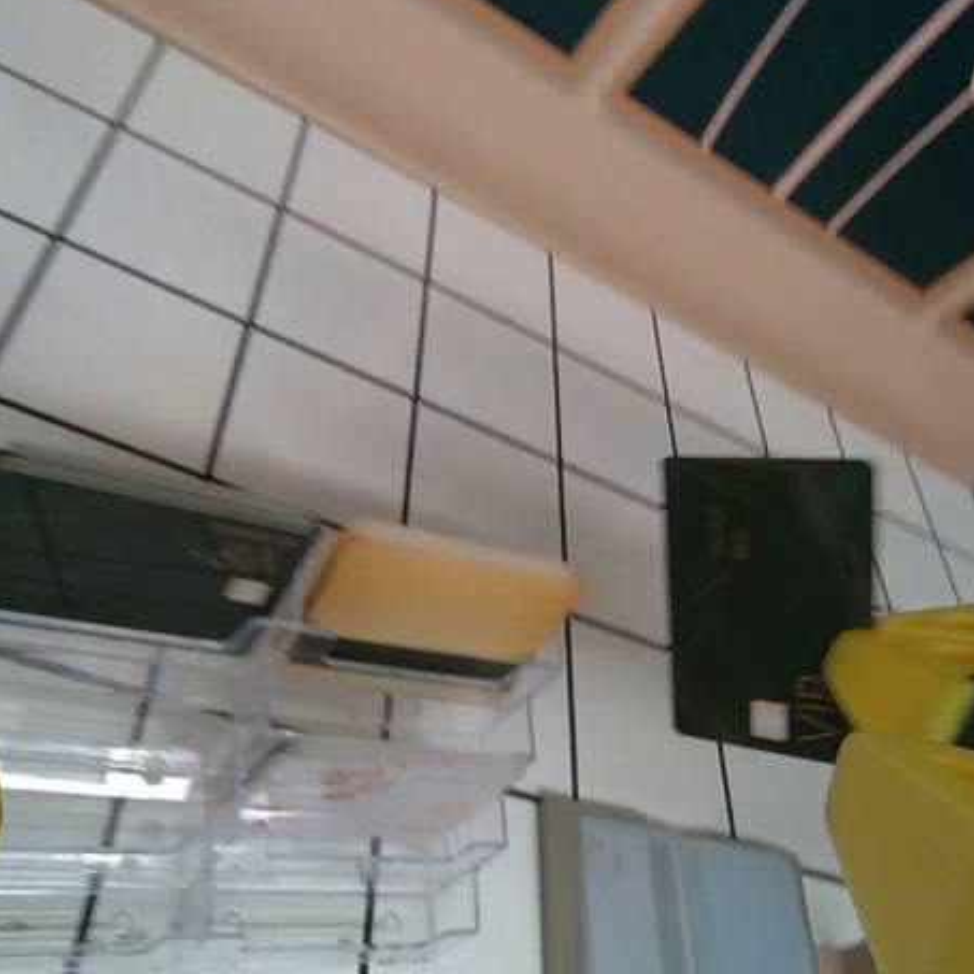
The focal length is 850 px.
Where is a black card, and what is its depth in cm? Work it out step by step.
Location: (772, 534)
Edges: (671, 609), (869, 609)
Size in pixels = 869 - 671 = 198 px
True size ≈ 5.0 cm
Depth = focal length * true size / size in pixels = 850 * 5.0 / 198 = 21.5 cm
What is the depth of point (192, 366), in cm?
40.2
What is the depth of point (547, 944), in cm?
33.6
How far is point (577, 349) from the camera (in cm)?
57.8
